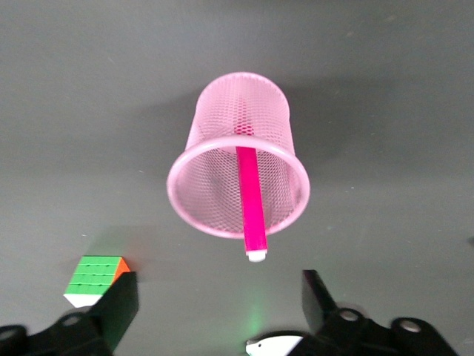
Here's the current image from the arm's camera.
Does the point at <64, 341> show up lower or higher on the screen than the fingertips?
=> Lower.
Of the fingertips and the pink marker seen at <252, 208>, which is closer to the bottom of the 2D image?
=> The fingertips.
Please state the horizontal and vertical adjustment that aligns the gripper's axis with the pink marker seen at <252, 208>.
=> Right by 1.9 cm; up by 4.0 cm.
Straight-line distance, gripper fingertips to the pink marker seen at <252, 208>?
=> 5.7 cm.
